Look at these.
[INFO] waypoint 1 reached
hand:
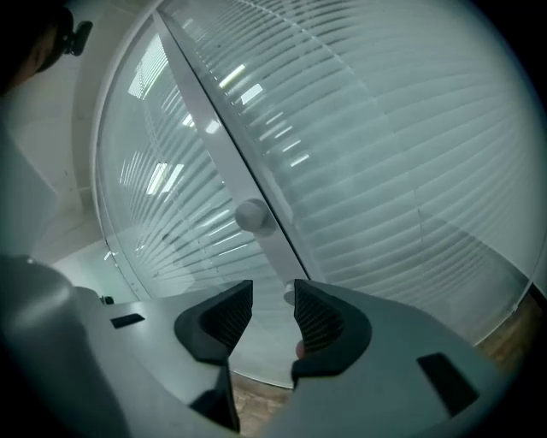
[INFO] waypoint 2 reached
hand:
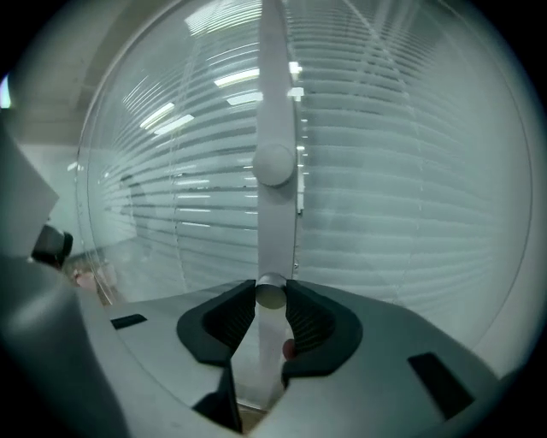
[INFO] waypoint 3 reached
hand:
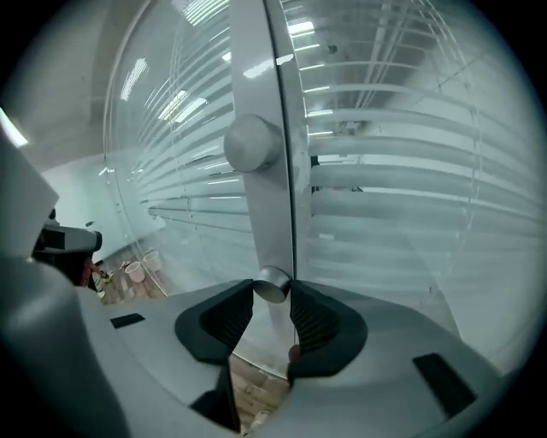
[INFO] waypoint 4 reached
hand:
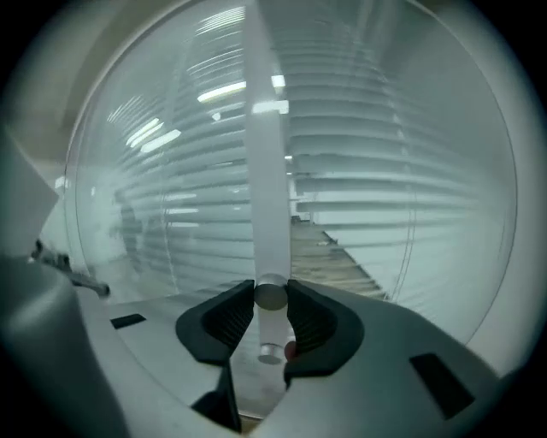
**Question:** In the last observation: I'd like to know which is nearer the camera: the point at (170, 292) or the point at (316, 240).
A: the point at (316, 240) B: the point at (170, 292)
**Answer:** A

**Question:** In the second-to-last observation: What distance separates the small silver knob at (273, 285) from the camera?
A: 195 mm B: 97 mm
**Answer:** B

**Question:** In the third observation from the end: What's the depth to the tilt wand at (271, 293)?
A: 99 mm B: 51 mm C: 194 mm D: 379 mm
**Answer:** A

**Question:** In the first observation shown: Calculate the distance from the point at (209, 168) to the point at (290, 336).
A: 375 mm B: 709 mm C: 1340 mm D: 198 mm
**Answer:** A

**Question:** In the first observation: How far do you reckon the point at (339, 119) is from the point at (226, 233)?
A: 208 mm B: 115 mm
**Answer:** A

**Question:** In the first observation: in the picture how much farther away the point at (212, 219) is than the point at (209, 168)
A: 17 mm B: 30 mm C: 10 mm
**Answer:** B

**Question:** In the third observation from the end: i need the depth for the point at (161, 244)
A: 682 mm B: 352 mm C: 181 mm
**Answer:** C

